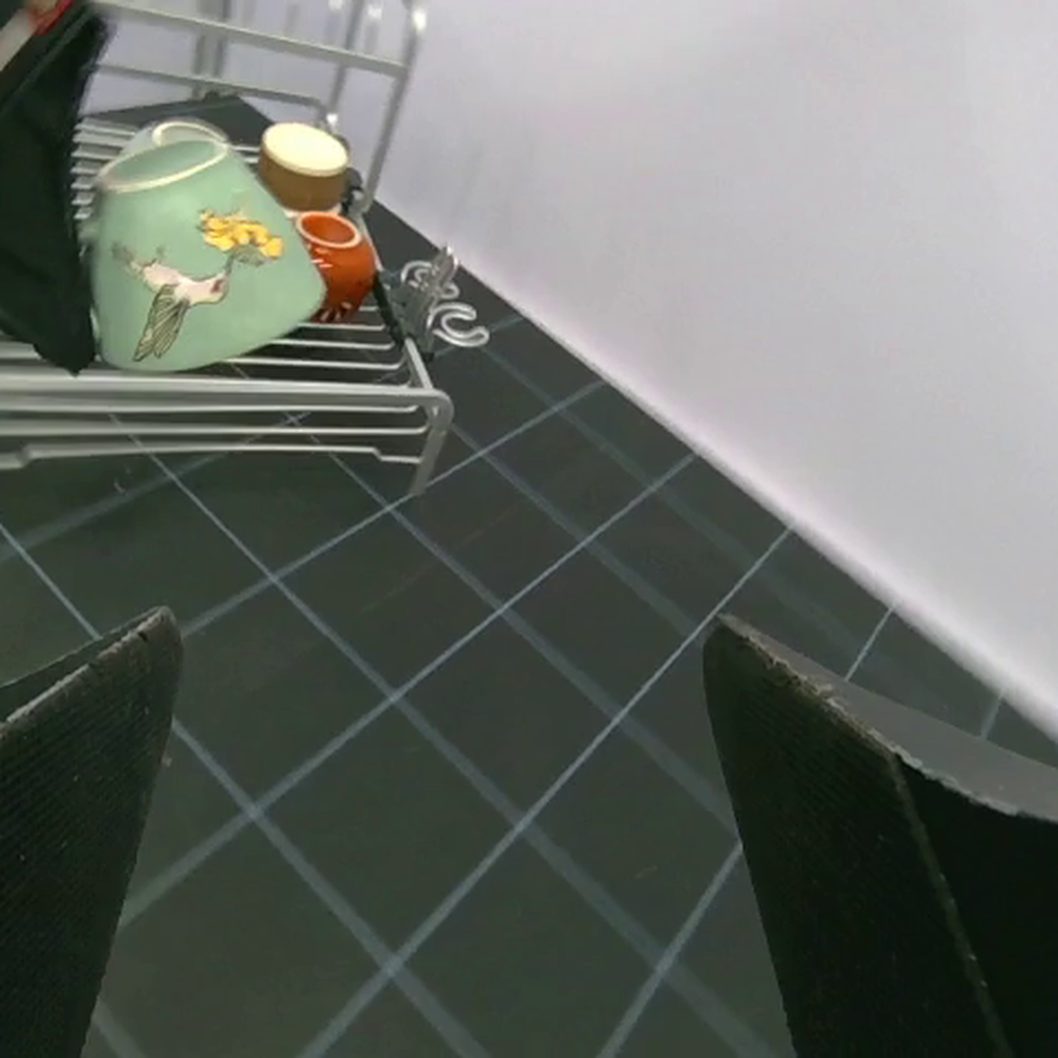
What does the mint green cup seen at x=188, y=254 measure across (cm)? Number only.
7.6
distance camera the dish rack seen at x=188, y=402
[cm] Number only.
51.8
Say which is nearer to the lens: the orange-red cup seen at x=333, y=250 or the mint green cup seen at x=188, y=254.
mint green cup
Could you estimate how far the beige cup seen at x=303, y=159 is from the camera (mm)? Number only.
650
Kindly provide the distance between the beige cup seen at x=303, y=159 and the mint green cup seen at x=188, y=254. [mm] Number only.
387
